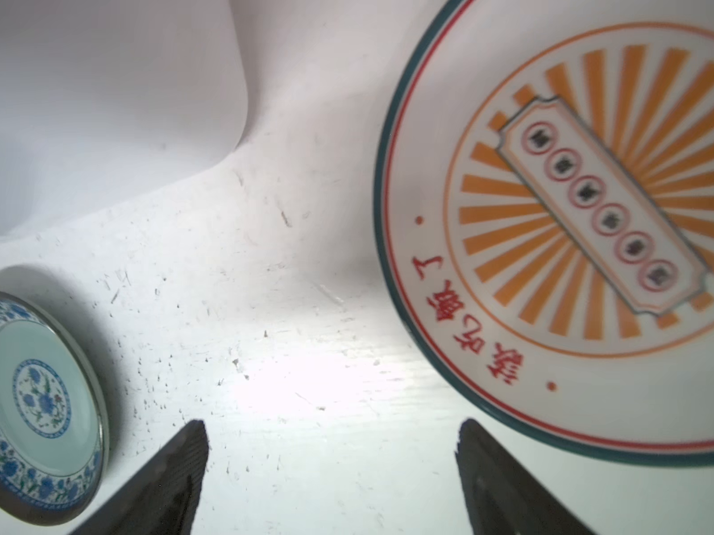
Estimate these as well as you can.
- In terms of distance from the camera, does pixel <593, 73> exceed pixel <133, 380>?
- Nope.
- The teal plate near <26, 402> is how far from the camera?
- The teal plate near <26, 402> sits about 0.194 meters away.
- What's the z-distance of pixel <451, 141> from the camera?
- 0.127 meters from the camera.
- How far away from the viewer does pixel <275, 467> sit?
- 0.168 meters, roughly.
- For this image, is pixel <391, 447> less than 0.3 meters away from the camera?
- Yep.
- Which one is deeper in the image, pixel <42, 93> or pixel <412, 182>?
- Probably pixel <412, 182>.
